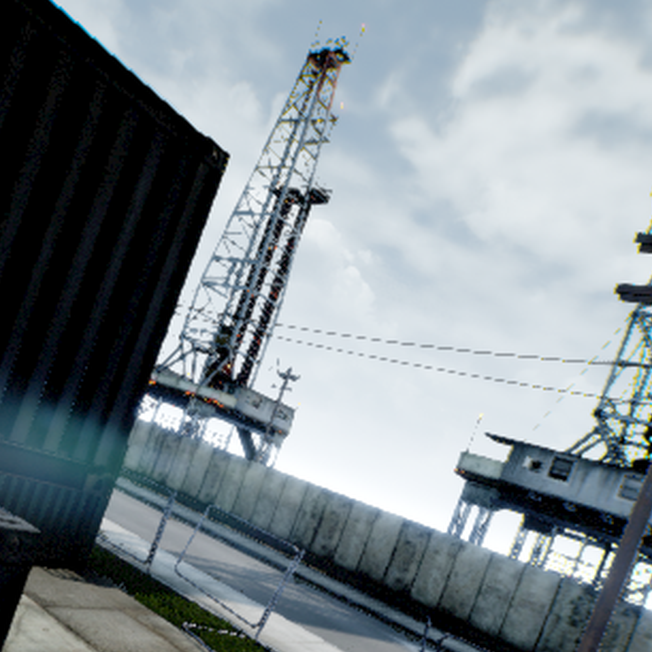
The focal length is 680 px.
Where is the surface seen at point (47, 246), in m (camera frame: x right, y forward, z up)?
(-1.95, 4.72, 0.55)

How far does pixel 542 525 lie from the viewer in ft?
127

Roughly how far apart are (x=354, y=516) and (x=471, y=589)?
18.6 feet

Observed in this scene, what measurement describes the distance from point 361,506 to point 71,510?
17139mm

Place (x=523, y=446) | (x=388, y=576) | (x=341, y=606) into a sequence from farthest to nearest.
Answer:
1. (x=523, y=446)
2. (x=388, y=576)
3. (x=341, y=606)

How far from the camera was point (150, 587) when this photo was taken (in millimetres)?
14825

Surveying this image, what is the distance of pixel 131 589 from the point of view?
14.0 meters

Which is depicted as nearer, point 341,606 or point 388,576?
point 341,606

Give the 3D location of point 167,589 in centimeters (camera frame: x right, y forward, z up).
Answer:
(-383, 1540, -639)

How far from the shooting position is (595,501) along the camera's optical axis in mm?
27856

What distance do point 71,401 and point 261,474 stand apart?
2760cm

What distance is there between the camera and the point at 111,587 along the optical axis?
1343 centimetres

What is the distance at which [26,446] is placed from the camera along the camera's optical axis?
4724 mm

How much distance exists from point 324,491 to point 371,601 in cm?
586

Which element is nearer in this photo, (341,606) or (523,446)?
(341,606)

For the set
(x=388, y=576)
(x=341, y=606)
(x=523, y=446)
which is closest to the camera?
(x=341, y=606)

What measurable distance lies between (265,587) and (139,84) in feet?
62.2

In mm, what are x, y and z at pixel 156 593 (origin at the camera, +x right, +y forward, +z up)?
(-3778, 14172, -5999)

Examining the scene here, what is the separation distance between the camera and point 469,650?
22.6 metres

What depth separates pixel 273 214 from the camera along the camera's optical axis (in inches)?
2178

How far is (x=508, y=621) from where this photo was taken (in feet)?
79.3

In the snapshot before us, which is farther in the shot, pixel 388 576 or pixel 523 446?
pixel 523 446

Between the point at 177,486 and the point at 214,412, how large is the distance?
14.2 metres
